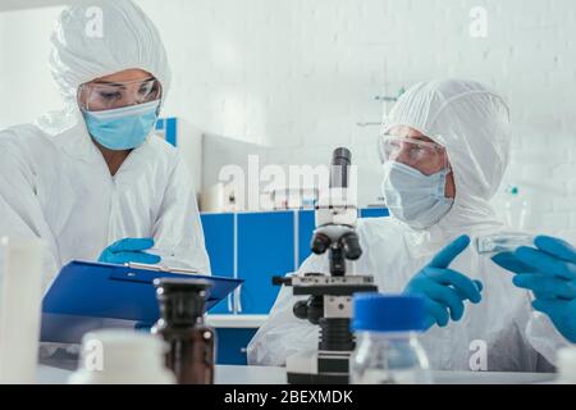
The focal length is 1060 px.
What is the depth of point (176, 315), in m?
1.138
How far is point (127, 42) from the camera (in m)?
2.161
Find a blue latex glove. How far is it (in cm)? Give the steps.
Pixel: (444, 286)
Edges: (428, 328), (458, 237)
Size in the image = sqrt((458 - 428)^2 + (328 - 237)^2) = 96 px
Actual size: about 15.9 cm
Depth = focal length * actual size / size in the image = 1060 * 15.9 / 96 = 175.6 cm
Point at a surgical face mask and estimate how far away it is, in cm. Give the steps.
Pixel: (122, 126)
Edges: (90, 132), (156, 118)
Size in the image = sqrt((156 - 90)^2 + (132 - 118)^2) = 67 px
Actual size: about 13.9 cm
Depth = focal length * actual size / size in the image = 1060 * 13.9 / 67 = 219.9 cm
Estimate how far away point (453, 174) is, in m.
2.175
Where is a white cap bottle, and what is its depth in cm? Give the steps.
Pixel: (122, 359)
Edges: (81, 358), (164, 360)
Size in the image = sqrt((164 - 81)^2 + (360 - 358)^2) = 83 px
Actual size: about 7.9 cm
Depth = focal length * actual size / size in the image = 1060 * 7.9 / 83 = 100.9 cm
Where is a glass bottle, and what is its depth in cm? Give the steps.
Pixel: (388, 341)
Edges: (383, 295), (393, 383)
Size in the image = sqrt((393 - 383)^2 + (383 - 295)^2) = 89 px
Actual size: about 9.1 cm
Depth = focal length * actual size / size in the image = 1060 * 9.1 / 89 = 108.4 cm
